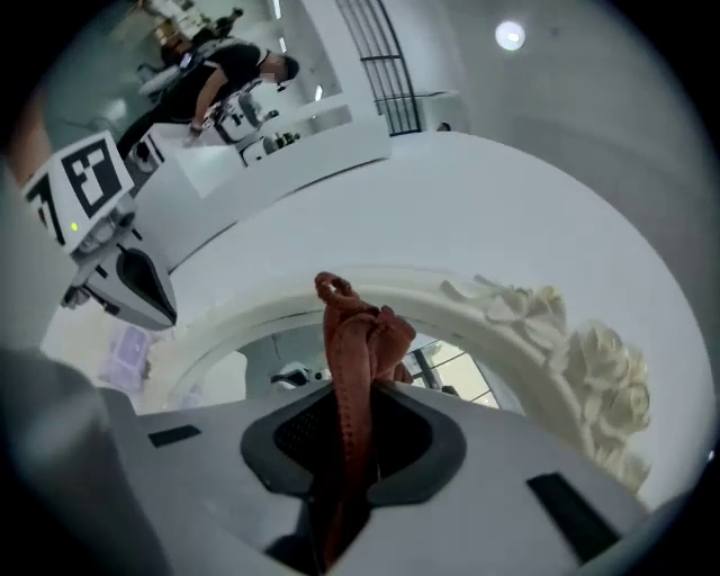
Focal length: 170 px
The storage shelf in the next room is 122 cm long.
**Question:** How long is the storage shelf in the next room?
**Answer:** 122 cm

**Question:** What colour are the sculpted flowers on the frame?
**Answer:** Cream

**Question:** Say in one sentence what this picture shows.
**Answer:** A gripper holds a rust-red cloth above a mirror with a cream frame on a white table, with a second gripper device off to the left.

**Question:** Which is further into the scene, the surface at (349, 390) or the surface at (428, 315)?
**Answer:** surface at (428, 315)

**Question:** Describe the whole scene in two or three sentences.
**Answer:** A fisheye view looks past a gripper with a reddish-brown cloth in its jaws, over a cream-framed mirror decorated with flowers on a white surface. Another gripper carrying black-and-white square markers is at the left. In the background, a person in dark clothes and a cap leans over a white table in a bright room.

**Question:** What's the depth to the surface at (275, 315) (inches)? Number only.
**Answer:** 7.7

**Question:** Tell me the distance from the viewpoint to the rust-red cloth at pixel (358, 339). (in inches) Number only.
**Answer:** 3.7

